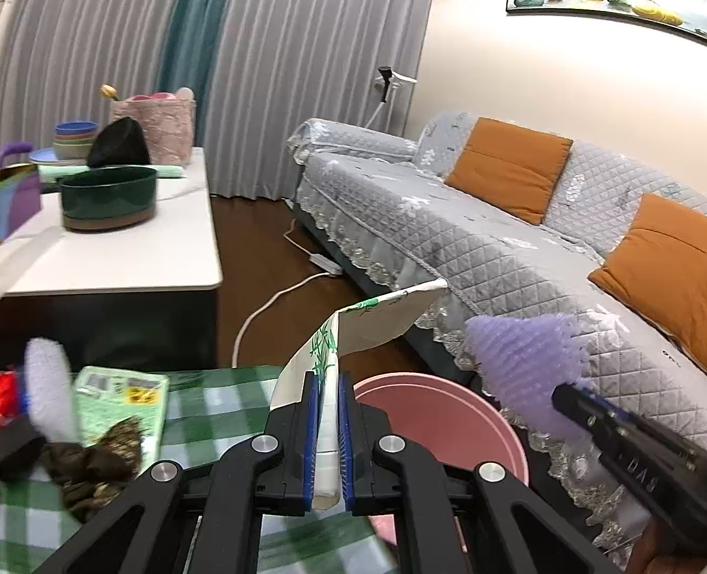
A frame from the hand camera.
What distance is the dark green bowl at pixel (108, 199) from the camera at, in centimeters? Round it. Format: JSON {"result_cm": 28}
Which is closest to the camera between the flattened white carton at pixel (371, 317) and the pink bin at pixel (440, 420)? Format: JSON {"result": "flattened white carton"}
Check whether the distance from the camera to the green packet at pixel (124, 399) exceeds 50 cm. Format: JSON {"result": false}
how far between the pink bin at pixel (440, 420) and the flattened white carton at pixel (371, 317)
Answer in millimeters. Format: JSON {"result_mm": 345}
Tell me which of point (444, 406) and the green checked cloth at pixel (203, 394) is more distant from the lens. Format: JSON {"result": "point (444, 406)"}
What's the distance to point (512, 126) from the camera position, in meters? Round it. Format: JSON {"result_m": 1.17}
